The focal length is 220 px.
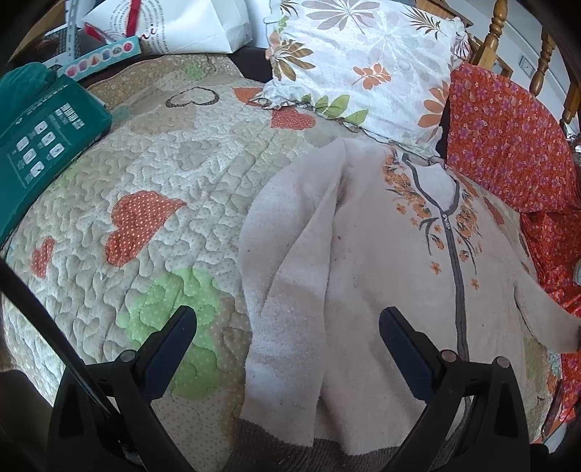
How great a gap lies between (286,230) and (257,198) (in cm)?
4.3

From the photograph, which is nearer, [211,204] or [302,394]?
[302,394]

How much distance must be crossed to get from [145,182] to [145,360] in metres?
0.22

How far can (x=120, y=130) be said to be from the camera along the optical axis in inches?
9.63

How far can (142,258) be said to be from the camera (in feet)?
0.52

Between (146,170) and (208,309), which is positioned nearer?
(208,309)

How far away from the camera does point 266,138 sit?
1.016 ft

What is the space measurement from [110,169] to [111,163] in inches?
0.54

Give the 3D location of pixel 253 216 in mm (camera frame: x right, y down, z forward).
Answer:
(-30, -24, 195)

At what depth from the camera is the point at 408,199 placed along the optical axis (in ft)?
0.98

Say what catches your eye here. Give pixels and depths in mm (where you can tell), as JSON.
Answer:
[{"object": "teal box", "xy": [39, 134]}, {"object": "orange flowered cloth", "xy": [508, 138]}, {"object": "quilt", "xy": [152, 174], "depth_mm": 221}, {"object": "floral pillow", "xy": [363, 61], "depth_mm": 319}, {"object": "cream cardigan", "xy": [392, 261], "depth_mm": 220}]

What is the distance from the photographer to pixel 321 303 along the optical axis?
168mm

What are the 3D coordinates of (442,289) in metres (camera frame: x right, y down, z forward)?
(0.180, 0.054, 0.210)

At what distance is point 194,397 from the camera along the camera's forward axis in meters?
0.12

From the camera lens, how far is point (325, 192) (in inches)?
8.61

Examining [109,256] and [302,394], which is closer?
[302,394]

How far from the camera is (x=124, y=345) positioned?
0.394ft

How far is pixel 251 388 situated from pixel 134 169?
0.860 feet
